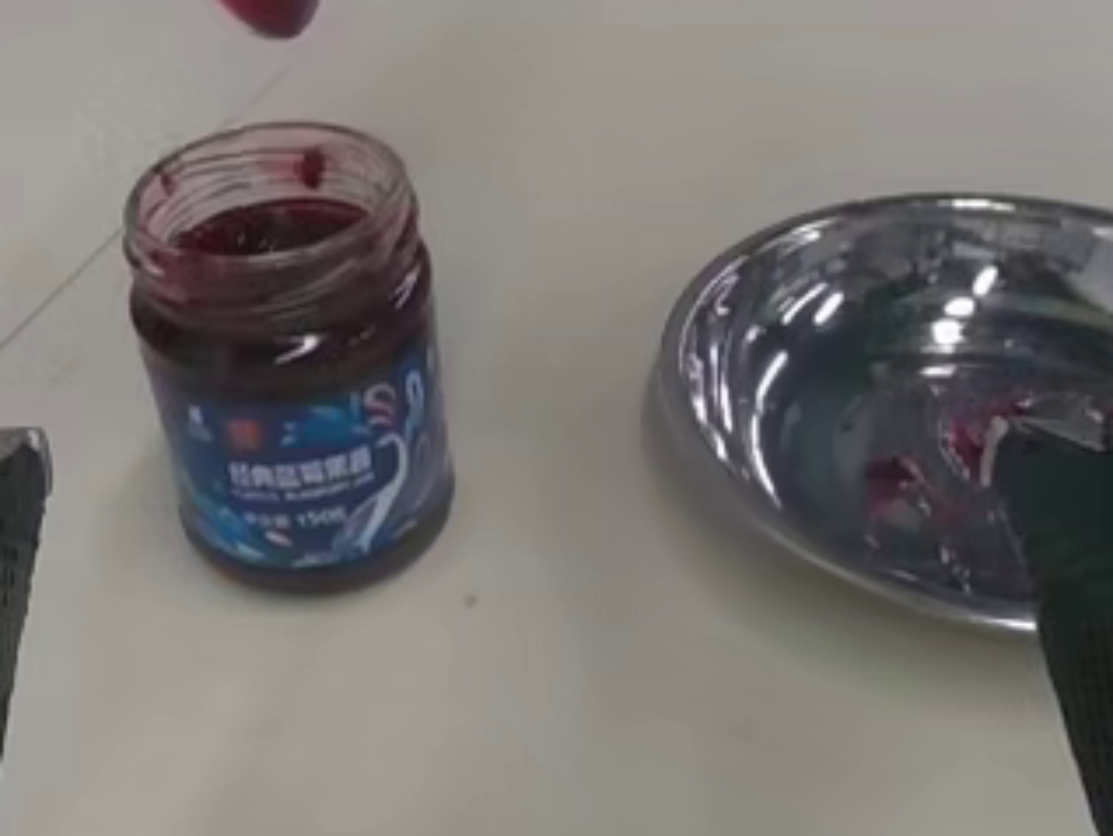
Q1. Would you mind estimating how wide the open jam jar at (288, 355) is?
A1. Around 5.2 cm

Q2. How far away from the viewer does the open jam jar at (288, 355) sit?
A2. Around 23.2 cm

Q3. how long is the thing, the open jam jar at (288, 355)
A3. Around 8.8 cm

